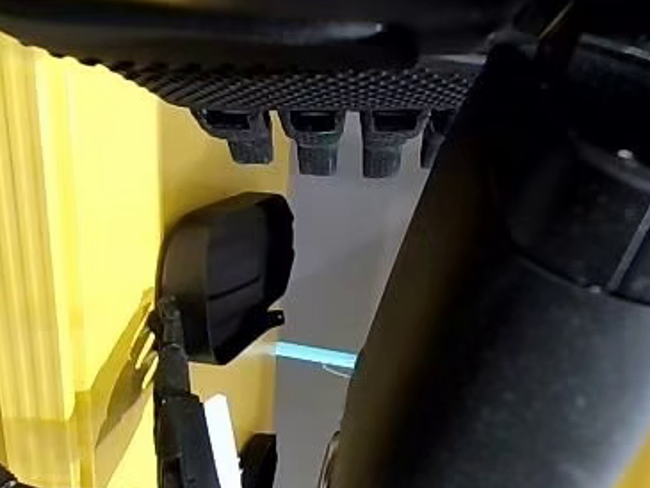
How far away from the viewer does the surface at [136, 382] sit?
43.7 cm
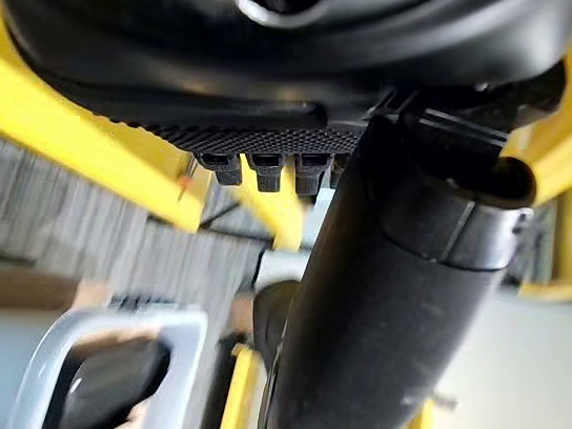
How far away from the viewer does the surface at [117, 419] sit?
56.2 cm
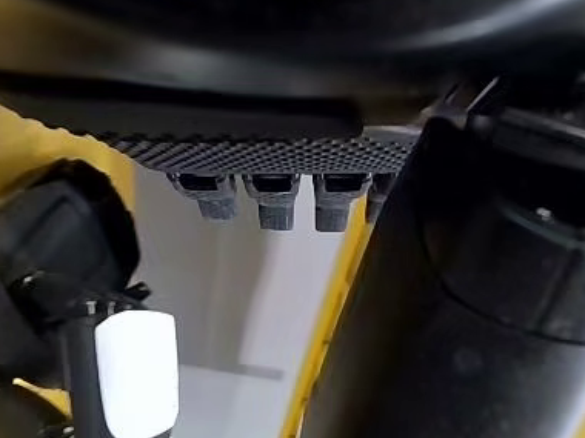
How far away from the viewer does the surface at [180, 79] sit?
5.8 cm
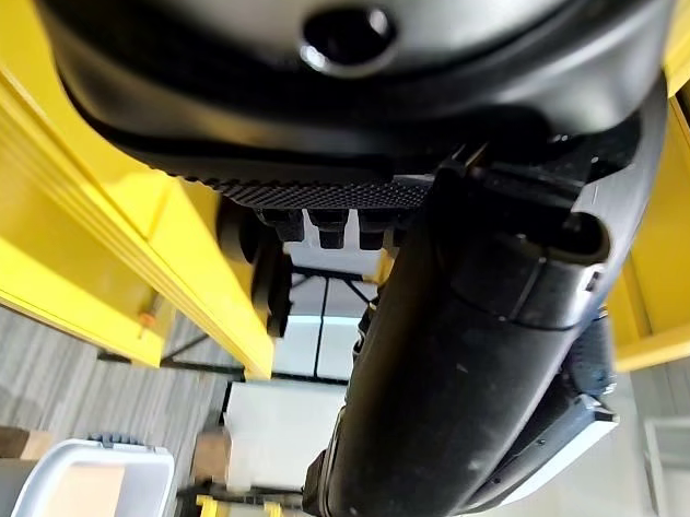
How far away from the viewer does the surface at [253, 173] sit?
6.7 cm
